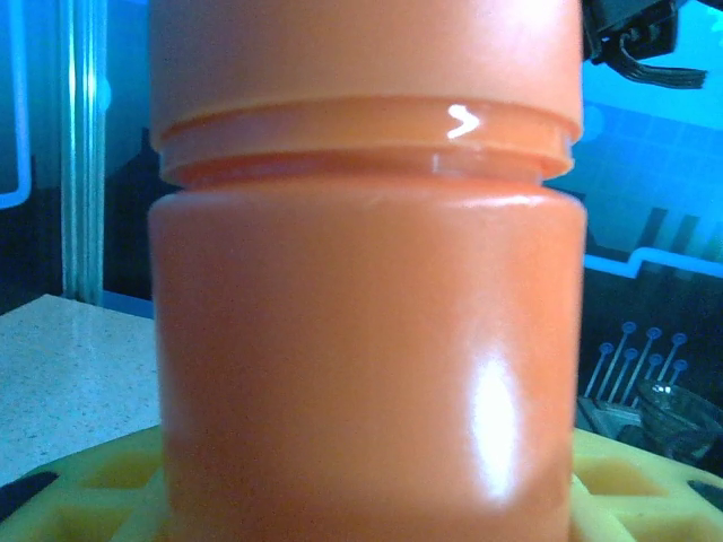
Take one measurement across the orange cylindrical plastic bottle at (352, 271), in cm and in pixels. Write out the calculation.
Real size: about 5.4 cm
Edge pixels: (154, 271), (581, 271)
Size in pixels = 581 - 154 = 427 px
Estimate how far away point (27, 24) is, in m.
0.50
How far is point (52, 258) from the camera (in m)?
0.62
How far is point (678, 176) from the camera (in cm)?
55.9
